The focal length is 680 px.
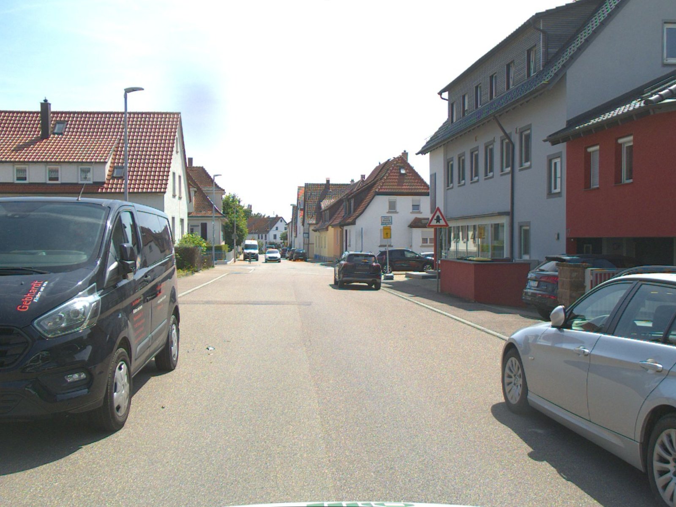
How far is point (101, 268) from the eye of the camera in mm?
5685

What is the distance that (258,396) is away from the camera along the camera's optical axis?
23.4 ft

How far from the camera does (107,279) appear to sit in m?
5.64

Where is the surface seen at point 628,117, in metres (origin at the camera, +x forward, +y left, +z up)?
(17.06, -7.22, 3.23)

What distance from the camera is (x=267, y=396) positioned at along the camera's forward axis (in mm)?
7151

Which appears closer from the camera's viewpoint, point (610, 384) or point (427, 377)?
point (610, 384)

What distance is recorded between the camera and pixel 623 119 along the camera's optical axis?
17.2 m

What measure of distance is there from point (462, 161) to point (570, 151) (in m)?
11.4

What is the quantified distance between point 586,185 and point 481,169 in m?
9.36

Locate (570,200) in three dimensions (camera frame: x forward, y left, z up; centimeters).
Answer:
(2114, -714, 155)

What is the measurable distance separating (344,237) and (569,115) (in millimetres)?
46065

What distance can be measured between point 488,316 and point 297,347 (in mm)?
7101

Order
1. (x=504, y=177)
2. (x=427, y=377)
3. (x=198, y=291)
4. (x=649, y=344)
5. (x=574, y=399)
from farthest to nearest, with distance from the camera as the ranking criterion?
(x=504, y=177)
(x=198, y=291)
(x=427, y=377)
(x=574, y=399)
(x=649, y=344)

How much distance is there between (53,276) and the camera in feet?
17.4

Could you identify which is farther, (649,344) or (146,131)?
(146,131)

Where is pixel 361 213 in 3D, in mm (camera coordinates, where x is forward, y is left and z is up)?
(59440, -2072, 3344)

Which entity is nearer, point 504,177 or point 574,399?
point 574,399

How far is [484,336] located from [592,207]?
8299mm

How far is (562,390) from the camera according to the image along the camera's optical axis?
5.71 meters

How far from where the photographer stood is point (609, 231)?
18.8 meters

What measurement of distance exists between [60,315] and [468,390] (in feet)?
15.0

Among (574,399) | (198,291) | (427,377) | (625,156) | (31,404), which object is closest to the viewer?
(31,404)

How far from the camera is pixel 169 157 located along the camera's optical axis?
40.9m
